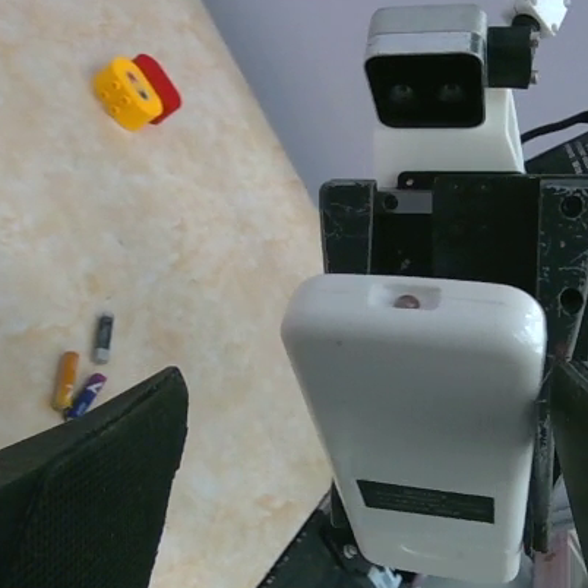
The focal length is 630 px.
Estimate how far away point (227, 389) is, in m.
0.578
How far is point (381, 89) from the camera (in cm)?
23.2
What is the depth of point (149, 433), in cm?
12.3
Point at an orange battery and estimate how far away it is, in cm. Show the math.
Location: (66, 378)
Edge pixels: (60, 411), (70, 351)
Span in pixels = √((70 - 60)² + (411 - 351)²) = 61 px
Real span ≈ 4.4 cm
Distance from the camera = focal length × real span / span in pixels = 630 × 4.4 / 61 = 45.4 cm
